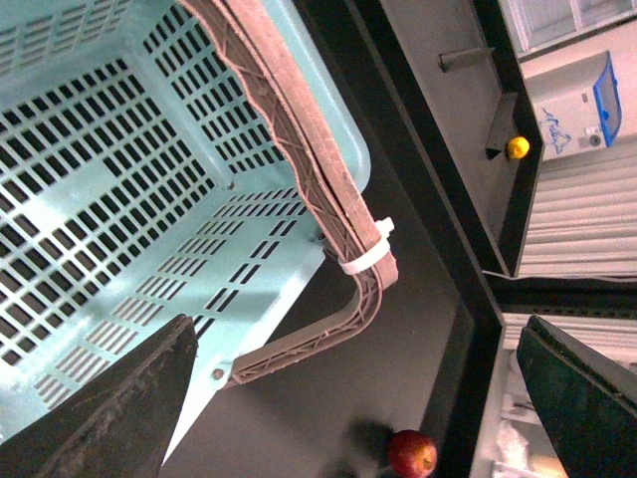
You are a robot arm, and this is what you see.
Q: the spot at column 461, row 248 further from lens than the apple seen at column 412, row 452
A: yes
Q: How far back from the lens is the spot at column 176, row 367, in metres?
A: 0.09 metres
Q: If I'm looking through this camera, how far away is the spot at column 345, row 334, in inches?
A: 9 inches
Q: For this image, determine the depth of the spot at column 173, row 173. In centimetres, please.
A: 45 centimetres
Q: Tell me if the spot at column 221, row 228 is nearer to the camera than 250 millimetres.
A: no
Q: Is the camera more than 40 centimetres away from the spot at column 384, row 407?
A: yes
